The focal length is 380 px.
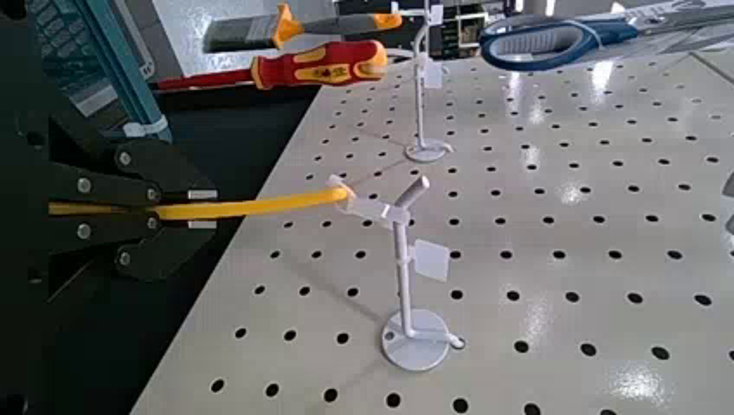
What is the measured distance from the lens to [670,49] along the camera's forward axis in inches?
8.00

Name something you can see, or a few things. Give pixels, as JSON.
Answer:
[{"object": "white hook", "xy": [407, 279]}]

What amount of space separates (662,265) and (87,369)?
32.6 centimetres

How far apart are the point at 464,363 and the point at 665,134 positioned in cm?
24.9

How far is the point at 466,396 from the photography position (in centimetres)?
16.0

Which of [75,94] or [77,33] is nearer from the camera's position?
[75,94]

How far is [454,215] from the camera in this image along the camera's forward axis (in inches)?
9.77

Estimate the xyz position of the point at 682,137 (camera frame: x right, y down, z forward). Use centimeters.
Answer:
(23.3, -5.4, 27.5)

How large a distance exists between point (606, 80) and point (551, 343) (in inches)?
12.04

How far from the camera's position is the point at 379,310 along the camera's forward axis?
0.200 meters

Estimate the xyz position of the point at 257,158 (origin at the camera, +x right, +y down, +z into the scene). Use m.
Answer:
(-0.114, -0.053, 0.382)

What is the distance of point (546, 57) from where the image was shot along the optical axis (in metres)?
0.230

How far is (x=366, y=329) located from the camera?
19.3cm

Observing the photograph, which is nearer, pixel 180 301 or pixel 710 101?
pixel 180 301

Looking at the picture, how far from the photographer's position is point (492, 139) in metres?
0.312

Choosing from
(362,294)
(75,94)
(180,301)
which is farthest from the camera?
(75,94)

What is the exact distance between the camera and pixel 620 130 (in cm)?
29.3

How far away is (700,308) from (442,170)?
170 mm
